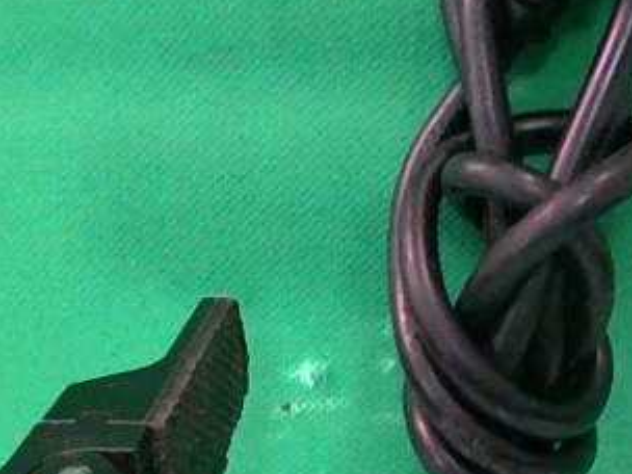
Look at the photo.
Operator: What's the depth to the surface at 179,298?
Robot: approximately 19.3 centimetres
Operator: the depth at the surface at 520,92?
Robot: approximately 17.1 centimetres
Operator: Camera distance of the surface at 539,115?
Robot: approximately 15.5 centimetres
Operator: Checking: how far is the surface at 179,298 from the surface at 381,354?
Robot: approximately 4.3 centimetres
